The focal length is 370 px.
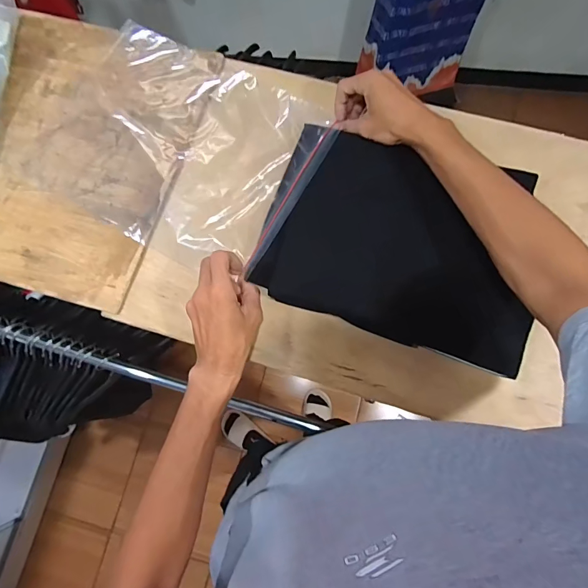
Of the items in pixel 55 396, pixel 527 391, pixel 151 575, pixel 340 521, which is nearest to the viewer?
pixel 340 521

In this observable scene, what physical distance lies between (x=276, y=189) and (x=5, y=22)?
0.478 meters

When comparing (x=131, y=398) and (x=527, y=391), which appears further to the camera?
(x=131, y=398)

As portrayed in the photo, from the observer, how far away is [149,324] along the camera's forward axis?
1.646 ft

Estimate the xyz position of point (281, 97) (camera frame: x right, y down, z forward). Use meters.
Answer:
(-0.018, -0.282, 0.535)

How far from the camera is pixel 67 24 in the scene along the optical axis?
0.586 m

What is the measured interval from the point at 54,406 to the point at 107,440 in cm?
76.9

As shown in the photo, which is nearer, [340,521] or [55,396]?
[340,521]

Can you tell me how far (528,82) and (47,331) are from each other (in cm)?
202.4

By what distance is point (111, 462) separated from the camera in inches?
56.33

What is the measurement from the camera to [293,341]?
48.7 cm

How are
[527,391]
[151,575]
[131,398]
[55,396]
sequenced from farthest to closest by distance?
1. [131,398]
2. [55,396]
3. [527,391]
4. [151,575]

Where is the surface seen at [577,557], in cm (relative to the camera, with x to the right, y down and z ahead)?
(14.6, 13.5, 19.1)

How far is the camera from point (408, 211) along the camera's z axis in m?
0.478

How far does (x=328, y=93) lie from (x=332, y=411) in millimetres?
1111

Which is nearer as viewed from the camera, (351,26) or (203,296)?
(203,296)

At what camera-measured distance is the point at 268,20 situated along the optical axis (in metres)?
1.513

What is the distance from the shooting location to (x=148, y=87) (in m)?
0.565

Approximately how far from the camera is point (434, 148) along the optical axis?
16.88 inches

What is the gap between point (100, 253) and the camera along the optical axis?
1.682ft

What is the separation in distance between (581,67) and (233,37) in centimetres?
145.3

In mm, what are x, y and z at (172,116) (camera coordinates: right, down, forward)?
(-179, -262, 550)

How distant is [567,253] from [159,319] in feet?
1.544
